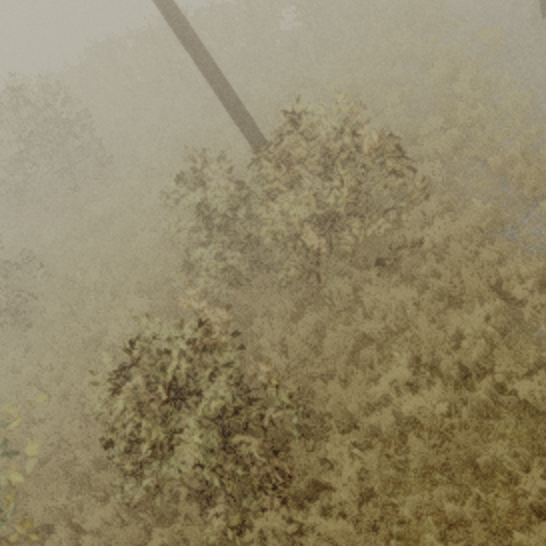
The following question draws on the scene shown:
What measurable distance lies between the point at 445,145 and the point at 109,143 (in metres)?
11.8

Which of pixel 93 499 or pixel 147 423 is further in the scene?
pixel 93 499

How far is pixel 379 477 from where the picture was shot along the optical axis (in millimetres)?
6704

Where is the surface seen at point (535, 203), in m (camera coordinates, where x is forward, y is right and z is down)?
(9.14, 3.77, -0.96)

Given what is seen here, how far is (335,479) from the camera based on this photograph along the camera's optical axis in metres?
6.68

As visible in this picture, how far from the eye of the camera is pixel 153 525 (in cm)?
801

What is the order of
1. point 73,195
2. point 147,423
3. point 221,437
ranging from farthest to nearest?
point 73,195
point 221,437
point 147,423

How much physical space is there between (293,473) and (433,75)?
8.38 m

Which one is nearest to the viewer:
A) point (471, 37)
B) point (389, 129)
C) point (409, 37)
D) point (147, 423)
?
point (147, 423)

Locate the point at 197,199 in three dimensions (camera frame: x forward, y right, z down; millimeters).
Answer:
(9864, -1108, -1045)

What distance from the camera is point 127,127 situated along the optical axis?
65.7 ft

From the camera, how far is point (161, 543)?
732cm

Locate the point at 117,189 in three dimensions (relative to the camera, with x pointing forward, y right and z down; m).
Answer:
(17.22, -3.98, -2.05)

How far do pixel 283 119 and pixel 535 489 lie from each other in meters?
5.59

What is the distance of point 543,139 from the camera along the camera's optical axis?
33.6 ft

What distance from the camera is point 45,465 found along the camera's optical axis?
999 centimetres

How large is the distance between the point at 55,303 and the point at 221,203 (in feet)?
17.1

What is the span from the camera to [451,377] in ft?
24.9

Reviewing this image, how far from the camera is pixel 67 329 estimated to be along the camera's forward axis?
12241 mm

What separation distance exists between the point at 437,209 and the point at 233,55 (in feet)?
42.2

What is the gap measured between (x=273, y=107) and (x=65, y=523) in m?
10.7

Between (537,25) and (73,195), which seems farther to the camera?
(73,195)
